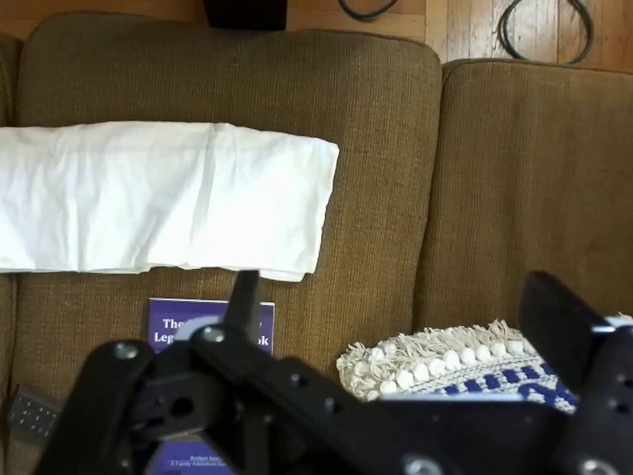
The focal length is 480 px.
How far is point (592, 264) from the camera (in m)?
0.640
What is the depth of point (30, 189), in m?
0.601
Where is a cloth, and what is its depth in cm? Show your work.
Position in the image: (111, 196)
Opposite edges: (140, 271), (145, 122)
Apparent size = √((145 − 140)² + (271 − 122)²) = 149 px
Actual size ≈ 18.2 cm
Distance from the camera = focal length × actual size ÷ apparent size = 480 × 18.2 ÷ 149 = 58.6 cm
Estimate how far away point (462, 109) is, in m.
0.633
